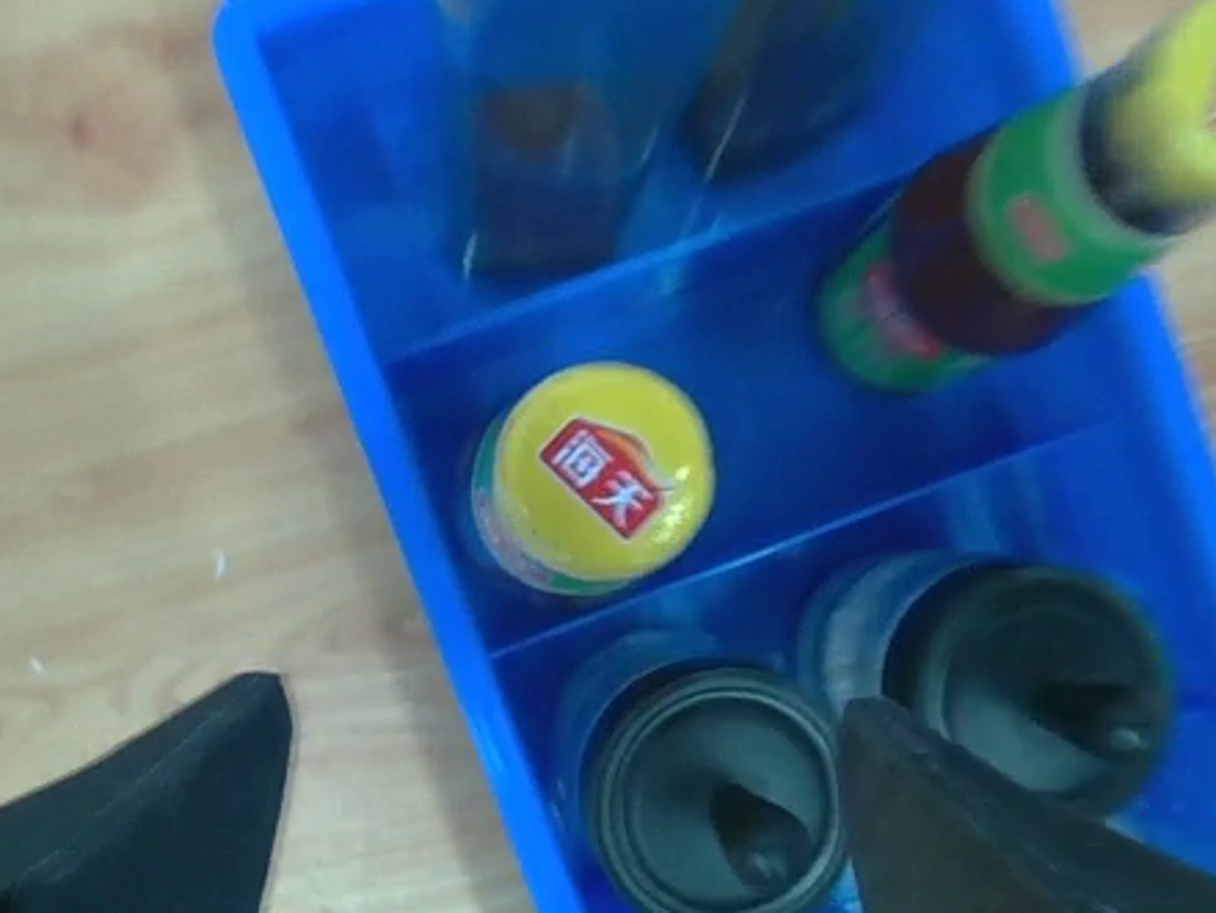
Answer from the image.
Would the lid at pixel (605, 456) go between two walls 6 cm apart?
Answer: Yes.
Which object, the yellow-capped bottle at pixel (1057, 199) or the lid at pixel (605, 456), has more distance to the camera?
Answer: yellow-capped bottle
For the log: distance between the yellow-capped bottle at pixel (1057, 199) and the lid at pixel (605, 456)? [centimeters] Leave out the unit.
Answer: 10.9
